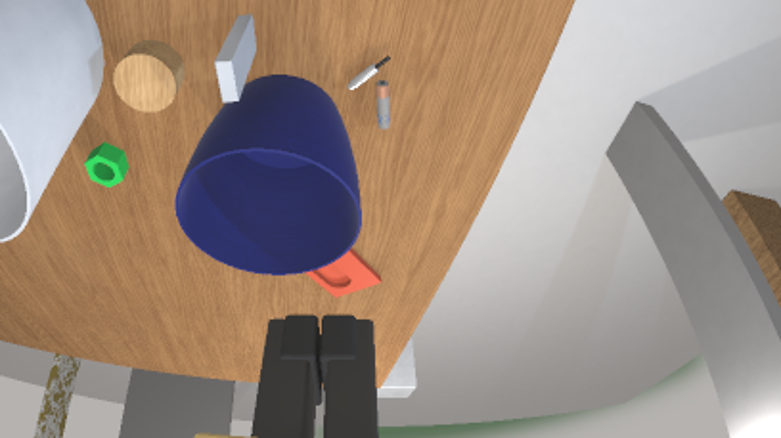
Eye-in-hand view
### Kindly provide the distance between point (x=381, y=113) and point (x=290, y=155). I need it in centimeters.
Approx. 9.8 centimeters.

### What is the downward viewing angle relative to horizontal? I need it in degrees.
Approx. 41°.

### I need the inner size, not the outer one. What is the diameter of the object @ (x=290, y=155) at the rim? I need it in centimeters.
Approx. 12.8 centimeters.

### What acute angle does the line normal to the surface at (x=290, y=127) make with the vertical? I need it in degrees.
Approx. 87°.

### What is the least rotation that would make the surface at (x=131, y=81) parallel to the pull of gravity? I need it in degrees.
Approx. 90°.

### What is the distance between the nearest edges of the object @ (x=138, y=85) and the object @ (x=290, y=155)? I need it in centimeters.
Approx. 3.8 centimeters.

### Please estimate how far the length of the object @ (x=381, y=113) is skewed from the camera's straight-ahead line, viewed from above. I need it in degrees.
Approx. 3°.

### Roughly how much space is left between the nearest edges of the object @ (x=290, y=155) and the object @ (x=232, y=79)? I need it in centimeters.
Approx. 1.3 centimeters.

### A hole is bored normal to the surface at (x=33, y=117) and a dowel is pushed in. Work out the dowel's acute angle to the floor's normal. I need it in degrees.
Approx. 89°.

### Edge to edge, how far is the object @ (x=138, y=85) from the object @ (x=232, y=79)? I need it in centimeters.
Approx. 5.3 centimeters.

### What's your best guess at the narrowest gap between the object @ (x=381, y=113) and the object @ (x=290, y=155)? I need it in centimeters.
Approx. 3.0 centimeters.

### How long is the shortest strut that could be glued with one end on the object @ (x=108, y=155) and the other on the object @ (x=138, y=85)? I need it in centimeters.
Approx. 7.8 centimeters.

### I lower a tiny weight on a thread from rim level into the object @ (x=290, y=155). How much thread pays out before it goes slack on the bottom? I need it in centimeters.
Approx. 11.1 centimeters.

